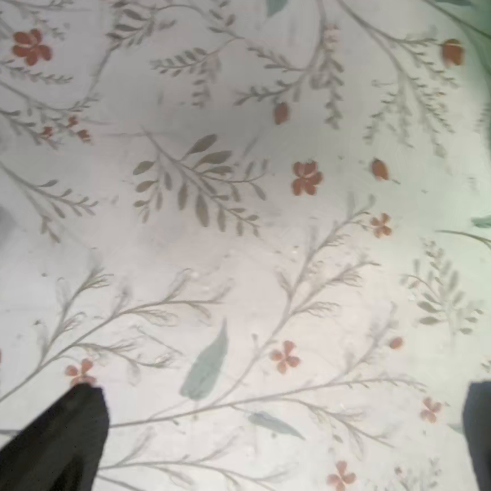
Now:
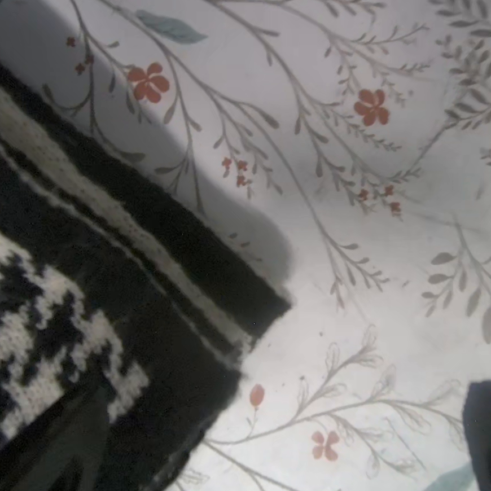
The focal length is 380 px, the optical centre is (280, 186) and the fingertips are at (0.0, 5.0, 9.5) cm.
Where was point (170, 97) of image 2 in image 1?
out of view
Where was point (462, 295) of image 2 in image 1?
[171, 193]
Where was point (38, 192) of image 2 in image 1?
out of view
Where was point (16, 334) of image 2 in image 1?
out of view
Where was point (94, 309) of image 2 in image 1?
out of view
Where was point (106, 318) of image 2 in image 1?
out of view
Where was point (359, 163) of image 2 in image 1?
[33, 103]
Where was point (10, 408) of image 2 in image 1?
out of view
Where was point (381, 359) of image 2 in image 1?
[112, 276]
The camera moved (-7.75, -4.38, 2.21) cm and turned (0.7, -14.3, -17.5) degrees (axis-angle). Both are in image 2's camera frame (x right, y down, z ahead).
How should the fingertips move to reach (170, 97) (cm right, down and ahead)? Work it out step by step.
Same point in image 1: out of view, so can't triangulate
Depth by eye ≈ 15.2 cm
Right of the camera ≈ -4.4 cm
Down from the camera ≈ -3.3 cm
From the fingertips = (right, down, depth) − fingertips = (-4.4, -3.3, 15.2) − (0.0, 5.0, 9.5) = (-4.4, -8.3, 5.7) cm
Between the fingers? no
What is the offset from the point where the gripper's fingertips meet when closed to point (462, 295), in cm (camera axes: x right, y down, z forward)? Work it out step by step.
Same point in image 1: (171, 193)
Lens distortion: small
With the camera's turn undone = (171, 193) rotated by (-0.7, 14.3, 17.5) degrees = (269, 179)
Disparity in x = 269 − 462 = -193 px
Pixels from centre = 269 − 280 = -11 px
Depth = (focal length × move right − pixels from centre × move ahead) ÷ disparity = (380 × (-7.75) − (-11) × 2.21) ÷ (-193) = (-2945 − (-24.31)) ÷ (-193) = -2920.69 ÷ (-193) = 15.1 cm
Right of the camera ≈ 7.2 cm
Down from the camera ≈ 4.1 cm
From the fingertips = (right, down, depth) − fingertips = (7.2, 4.1, 15.1) − (0.0, 5.0, 9.5) = (7.2, -0.9, 5.6) cm
Between the fingers? no
